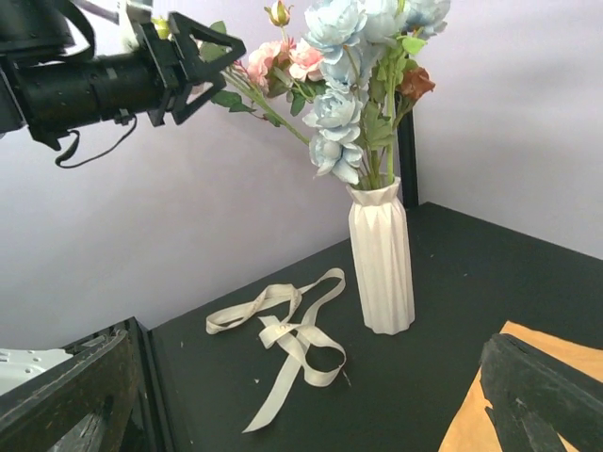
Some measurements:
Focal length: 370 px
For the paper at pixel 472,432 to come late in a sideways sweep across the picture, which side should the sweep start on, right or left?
left

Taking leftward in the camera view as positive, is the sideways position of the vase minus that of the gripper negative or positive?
negative

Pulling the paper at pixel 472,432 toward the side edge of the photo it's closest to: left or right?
right

